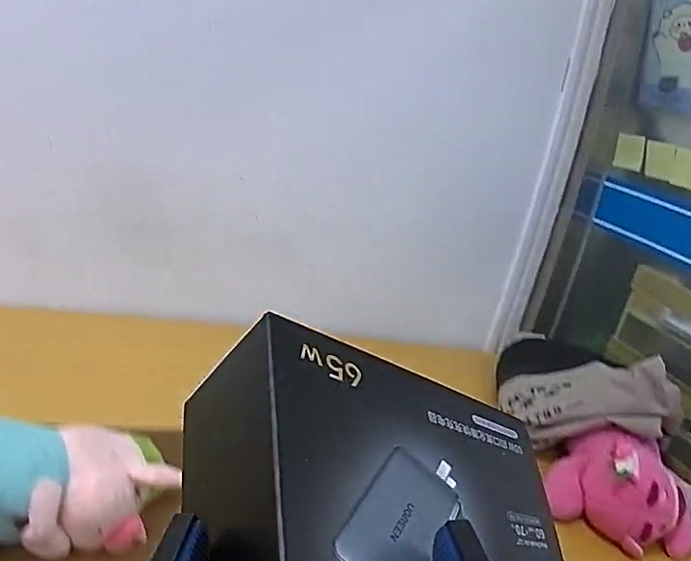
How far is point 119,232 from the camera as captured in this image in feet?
2.955

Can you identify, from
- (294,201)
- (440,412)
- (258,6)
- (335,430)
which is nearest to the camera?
(335,430)

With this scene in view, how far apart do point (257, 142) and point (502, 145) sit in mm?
479

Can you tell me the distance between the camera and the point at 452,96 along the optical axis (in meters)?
1.041

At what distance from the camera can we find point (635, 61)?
3.626 ft

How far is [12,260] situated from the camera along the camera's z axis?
842 mm

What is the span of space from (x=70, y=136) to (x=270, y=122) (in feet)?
1.042

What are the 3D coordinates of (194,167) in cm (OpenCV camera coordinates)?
(-23.7, -18.4, 91.6)

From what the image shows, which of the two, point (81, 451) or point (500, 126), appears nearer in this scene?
point (81, 451)

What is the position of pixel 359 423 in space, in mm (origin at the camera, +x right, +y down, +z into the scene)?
(3, 32, 132)

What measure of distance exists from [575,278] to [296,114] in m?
0.691

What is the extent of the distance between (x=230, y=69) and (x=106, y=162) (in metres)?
0.240

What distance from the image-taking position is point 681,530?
2.079 ft

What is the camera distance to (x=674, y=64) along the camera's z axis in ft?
3.364

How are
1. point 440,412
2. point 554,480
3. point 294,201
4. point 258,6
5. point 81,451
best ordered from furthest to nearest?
point 294,201 > point 258,6 > point 554,480 > point 81,451 > point 440,412

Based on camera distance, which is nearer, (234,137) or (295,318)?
(234,137)

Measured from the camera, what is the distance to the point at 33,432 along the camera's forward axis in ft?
1.278

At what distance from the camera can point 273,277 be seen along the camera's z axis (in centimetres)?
102.8

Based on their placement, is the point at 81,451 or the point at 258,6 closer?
the point at 81,451

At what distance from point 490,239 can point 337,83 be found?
445 millimetres

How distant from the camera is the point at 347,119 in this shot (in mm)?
984

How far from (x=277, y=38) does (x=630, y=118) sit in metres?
0.739

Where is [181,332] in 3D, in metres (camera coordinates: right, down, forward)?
(-0.261, 0.079, 0.918)
